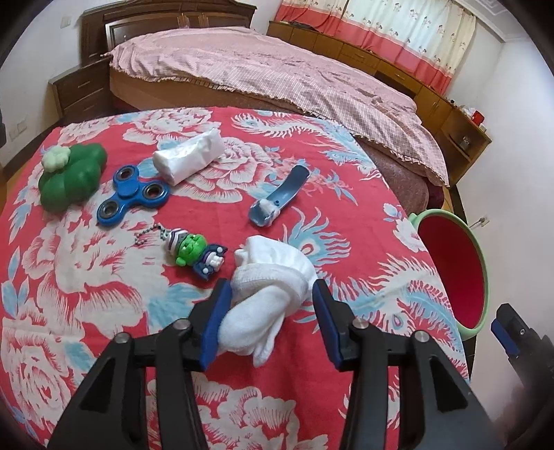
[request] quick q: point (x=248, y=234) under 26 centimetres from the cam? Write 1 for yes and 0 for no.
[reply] 1
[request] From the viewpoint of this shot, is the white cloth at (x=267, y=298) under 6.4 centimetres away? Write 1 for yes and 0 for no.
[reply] 0
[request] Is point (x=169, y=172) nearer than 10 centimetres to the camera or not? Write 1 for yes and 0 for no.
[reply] 0
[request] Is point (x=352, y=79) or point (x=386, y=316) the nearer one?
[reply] point (x=386, y=316)
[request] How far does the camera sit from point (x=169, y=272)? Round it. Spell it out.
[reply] fourteen centimetres
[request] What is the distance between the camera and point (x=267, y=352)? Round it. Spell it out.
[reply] ten centimetres
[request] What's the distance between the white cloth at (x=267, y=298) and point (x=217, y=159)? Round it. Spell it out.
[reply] seventeen centimetres
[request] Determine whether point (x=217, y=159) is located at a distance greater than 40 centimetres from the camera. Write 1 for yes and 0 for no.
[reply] 0
